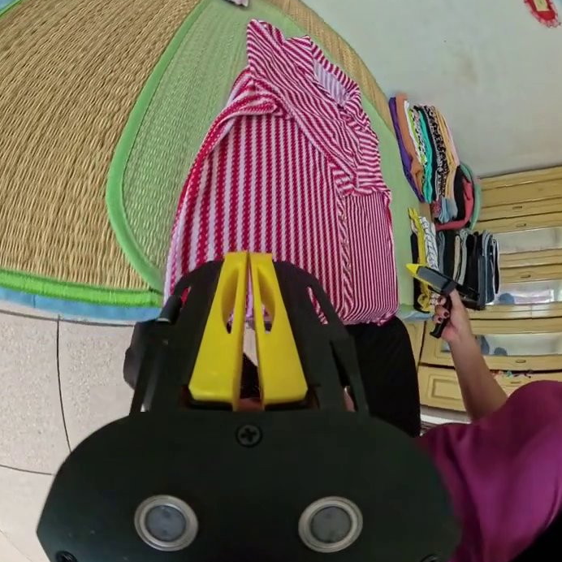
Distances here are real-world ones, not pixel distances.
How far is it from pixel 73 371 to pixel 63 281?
0.84 m

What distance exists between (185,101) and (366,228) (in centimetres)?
55.7

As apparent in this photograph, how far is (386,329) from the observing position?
787mm

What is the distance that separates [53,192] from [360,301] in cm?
62.8

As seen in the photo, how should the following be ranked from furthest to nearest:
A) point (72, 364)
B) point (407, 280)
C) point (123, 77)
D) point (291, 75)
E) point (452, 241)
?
point (452, 241) → point (407, 280) → point (72, 364) → point (291, 75) → point (123, 77)

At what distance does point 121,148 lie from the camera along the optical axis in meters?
0.20

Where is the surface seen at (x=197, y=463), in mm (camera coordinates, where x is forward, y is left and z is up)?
(42, 18, -44)

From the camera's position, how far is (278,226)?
1.204 ft

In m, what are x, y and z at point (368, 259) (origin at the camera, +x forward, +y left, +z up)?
(0.627, -0.249, 0.058)

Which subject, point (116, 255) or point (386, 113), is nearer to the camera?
point (116, 255)

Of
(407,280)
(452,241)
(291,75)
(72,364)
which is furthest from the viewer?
(452,241)

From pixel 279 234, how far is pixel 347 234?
0.24m

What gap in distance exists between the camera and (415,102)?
1121mm

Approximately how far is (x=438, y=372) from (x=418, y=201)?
1756mm

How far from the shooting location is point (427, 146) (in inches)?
40.56

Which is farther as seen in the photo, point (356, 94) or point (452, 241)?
point (452, 241)

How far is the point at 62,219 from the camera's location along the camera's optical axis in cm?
16.0

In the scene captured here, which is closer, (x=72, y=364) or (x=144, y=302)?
(x=144, y=302)

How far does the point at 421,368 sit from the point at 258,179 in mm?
2586

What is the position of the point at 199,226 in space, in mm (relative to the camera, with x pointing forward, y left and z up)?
(269, 102, 69)

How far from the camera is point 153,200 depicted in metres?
0.23

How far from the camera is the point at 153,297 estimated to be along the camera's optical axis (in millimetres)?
229

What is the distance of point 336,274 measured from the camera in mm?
486
